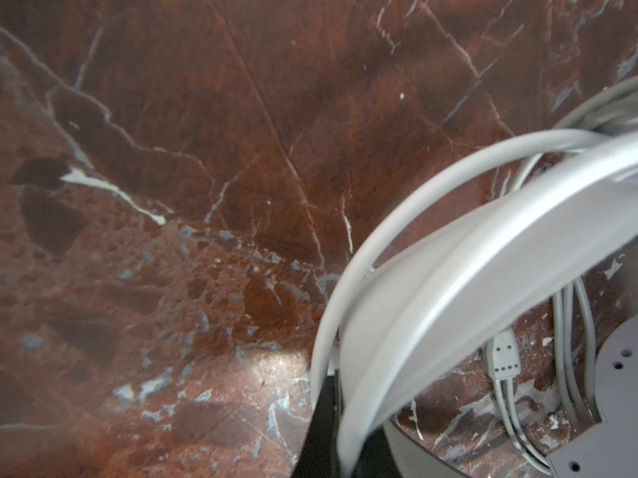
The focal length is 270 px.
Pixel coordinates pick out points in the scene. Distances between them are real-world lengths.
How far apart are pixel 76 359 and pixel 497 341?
169mm

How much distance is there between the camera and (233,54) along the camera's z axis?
0.081 metres

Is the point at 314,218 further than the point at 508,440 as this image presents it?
No

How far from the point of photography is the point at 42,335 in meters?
0.090

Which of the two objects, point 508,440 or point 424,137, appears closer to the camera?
point 424,137

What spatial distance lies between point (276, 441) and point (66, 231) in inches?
4.10

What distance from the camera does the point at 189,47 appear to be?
0.079 metres

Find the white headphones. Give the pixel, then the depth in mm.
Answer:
(637, 373), 117 mm

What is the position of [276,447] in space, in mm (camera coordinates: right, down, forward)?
(-17, 83, 116)

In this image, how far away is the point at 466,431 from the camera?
13.6 centimetres

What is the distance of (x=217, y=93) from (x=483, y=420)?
184 mm

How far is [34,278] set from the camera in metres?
0.086

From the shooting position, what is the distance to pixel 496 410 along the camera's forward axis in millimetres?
137

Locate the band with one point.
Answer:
[509,252]

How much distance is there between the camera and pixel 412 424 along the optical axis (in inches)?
5.03

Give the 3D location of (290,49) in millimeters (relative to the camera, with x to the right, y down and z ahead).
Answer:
(-8, -54, 83)

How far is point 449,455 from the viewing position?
0.452ft

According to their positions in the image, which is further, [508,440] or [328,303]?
[508,440]

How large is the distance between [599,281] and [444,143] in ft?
0.388
